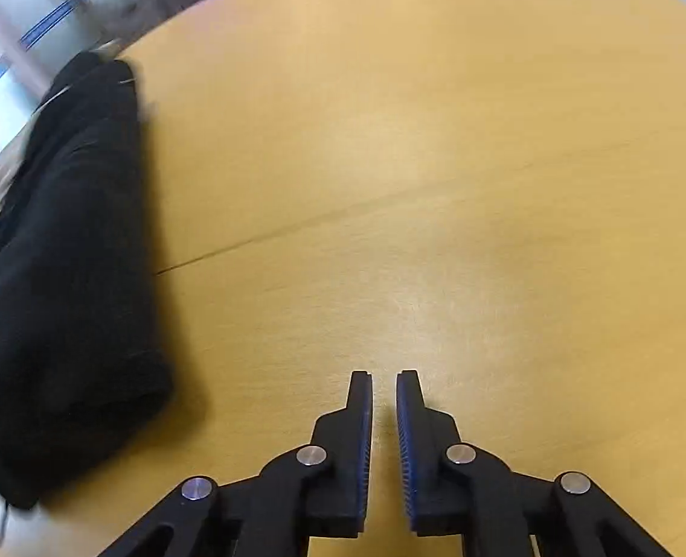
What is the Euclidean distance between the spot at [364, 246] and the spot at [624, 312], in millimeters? 109
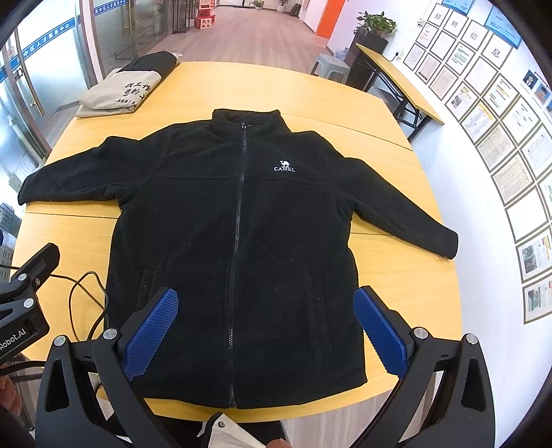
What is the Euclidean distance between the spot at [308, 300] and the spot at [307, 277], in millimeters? 45
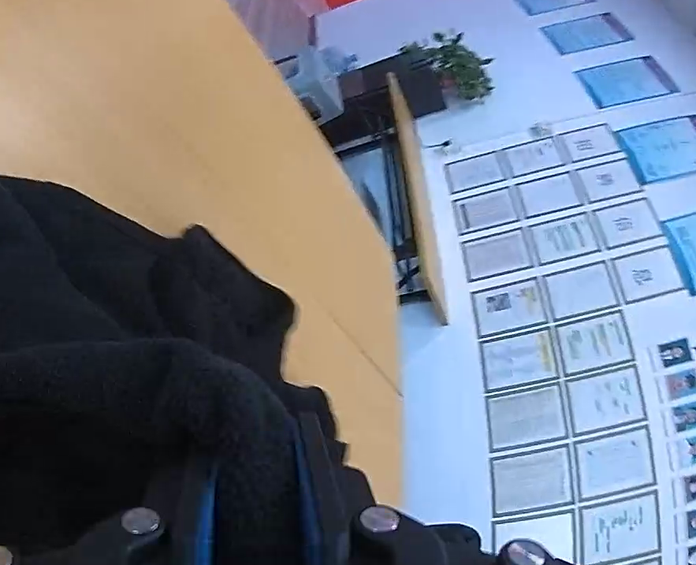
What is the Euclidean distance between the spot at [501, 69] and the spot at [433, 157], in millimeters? 890
